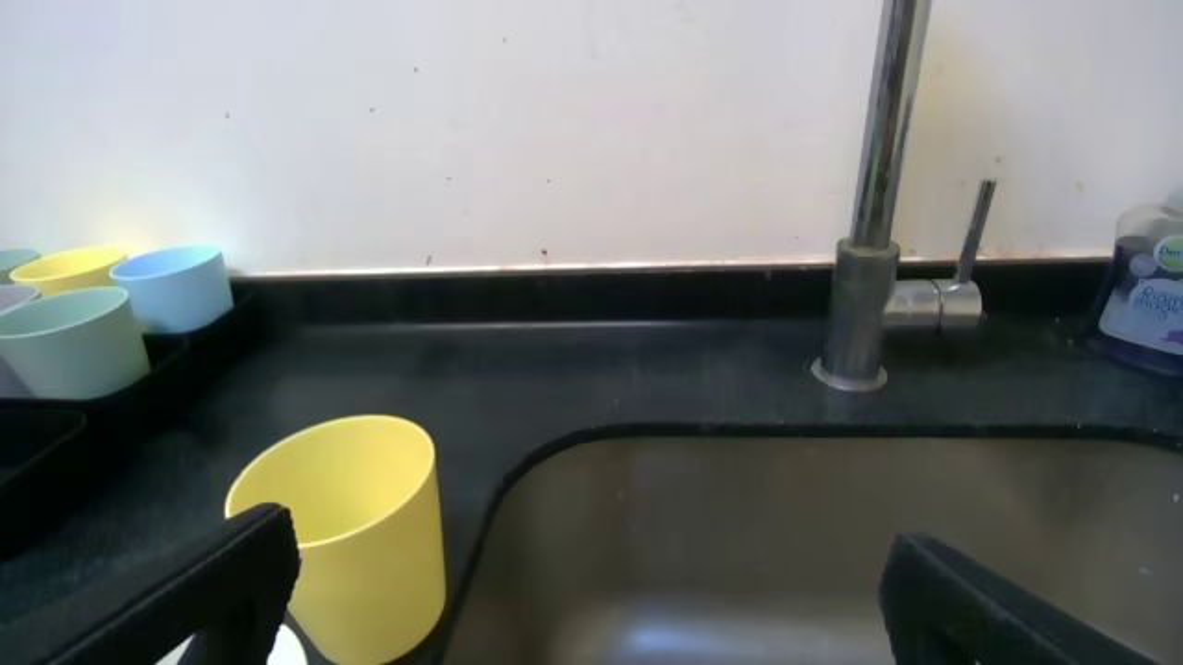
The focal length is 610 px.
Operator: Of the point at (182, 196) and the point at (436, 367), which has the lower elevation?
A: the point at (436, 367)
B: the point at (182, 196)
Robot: A
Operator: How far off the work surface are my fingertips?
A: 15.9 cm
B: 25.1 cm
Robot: A
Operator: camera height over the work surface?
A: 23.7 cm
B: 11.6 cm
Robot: A
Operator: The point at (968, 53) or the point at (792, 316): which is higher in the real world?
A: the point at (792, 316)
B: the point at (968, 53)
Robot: B
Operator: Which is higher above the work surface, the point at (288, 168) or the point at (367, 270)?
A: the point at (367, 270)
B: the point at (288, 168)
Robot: B
